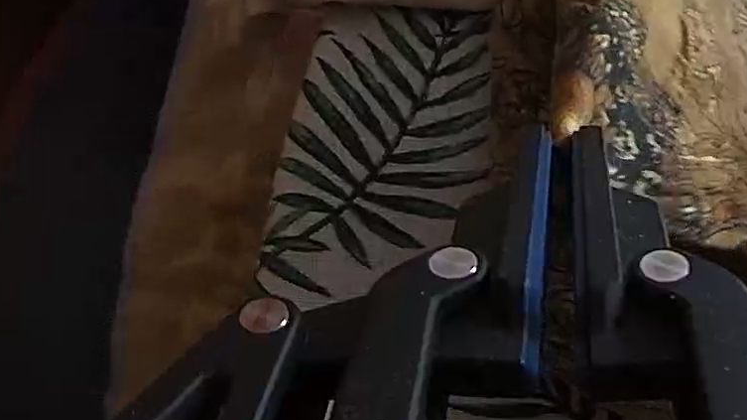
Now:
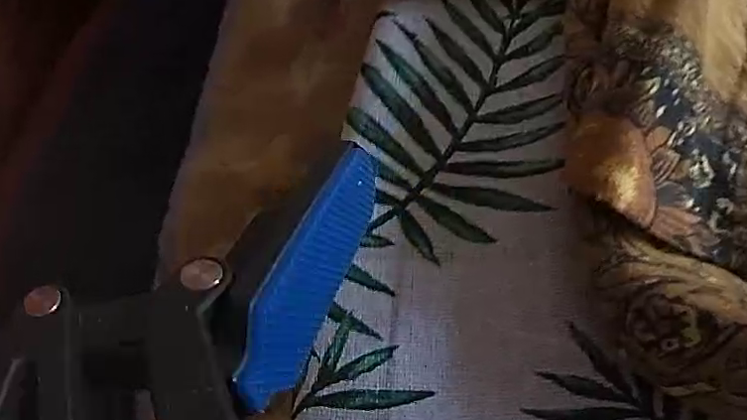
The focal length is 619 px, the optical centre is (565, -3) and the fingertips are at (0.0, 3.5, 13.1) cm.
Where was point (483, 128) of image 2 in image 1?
[413, 141]
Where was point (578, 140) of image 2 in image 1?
[504, 146]
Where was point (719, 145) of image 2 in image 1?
[646, 124]
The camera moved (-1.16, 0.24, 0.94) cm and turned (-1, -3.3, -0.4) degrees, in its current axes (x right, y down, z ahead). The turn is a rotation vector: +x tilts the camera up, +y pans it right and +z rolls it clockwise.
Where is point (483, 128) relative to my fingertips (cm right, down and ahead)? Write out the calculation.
Match in image 1: (413, 141)
Lens distortion: too large to triangulate
Estimated depth ≈ 16.3 cm
Right of the camera = (x - centre x) · depth / focal length = (483 - 565) · 16.3 / 619 = -2.2 cm
Down from the camera = (y - centre y) · depth / focal length = (128 - (-3)) · 16.3 / 619 = 3.4 cm
From the fingertips = (right, down, depth) - fingertips = (-2.2, 3.4, 16.3) - (0.0, 3.5, 13.1) = (-2.2, -0.1, 3.2) cm
Would closing now pinch that exact spot? no
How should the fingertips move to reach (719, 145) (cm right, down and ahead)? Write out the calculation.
Match in image 1: (646, 124)
Lens distortion: too large to triangulate
Estimated depth ≈ 14.7 cm
Right of the camera ≈ 3.8 cm
Down from the camera ≈ 3.7 cm
From the fingertips = (right, down, depth) - fingertips = (3.8, 3.7, 14.7) - (0.0, 3.5, 13.1) = (3.8, 0.2, 1.6) cm
Would closing now pinch that exact spot? maybe
